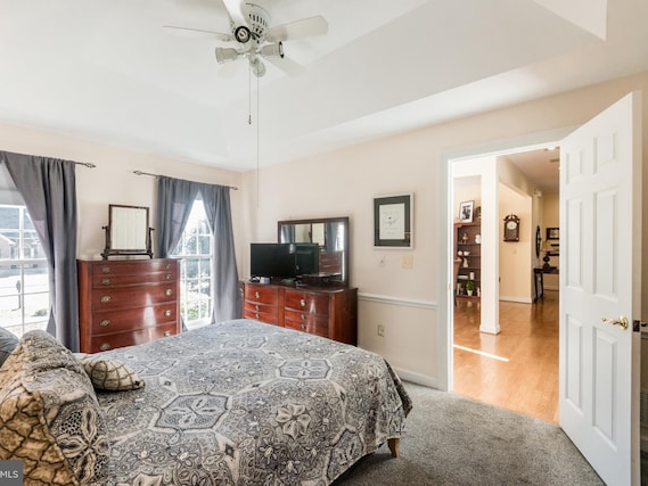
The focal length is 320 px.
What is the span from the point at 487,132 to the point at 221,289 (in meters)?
3.83

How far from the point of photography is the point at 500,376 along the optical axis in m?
3.36

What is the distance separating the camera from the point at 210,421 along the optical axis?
129 centimetres

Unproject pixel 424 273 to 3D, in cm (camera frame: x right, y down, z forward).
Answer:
(98, 30, 318)

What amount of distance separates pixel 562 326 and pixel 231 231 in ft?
13.1

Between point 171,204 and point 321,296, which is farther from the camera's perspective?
point 171,204

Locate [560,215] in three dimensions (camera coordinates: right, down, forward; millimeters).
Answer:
(1763, -205, 2457)

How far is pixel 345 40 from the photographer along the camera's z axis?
2390mm

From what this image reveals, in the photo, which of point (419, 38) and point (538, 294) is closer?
point (419, 38)

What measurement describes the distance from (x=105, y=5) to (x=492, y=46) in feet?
8.18

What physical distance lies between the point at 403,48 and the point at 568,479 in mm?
2949

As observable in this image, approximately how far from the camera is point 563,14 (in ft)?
5.95

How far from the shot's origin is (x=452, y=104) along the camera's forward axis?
2.63m

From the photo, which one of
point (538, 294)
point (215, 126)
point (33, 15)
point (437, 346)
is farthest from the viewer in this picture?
point (538, 294)

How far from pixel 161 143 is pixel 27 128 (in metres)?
1.20

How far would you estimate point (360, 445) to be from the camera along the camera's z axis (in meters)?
1.76

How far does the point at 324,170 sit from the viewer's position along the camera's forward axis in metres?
4.00

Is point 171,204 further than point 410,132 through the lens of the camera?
Yes

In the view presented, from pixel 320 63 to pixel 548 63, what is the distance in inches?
63.2

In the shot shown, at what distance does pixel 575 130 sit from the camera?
7.74ft

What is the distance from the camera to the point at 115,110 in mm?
2994

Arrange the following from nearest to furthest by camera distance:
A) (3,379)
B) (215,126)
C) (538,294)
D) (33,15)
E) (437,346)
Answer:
(3,379)
(33,15)
(437,346)
(215,126)
(538,294)

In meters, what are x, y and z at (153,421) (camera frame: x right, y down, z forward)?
(-0.71, 0.74, 1.27)
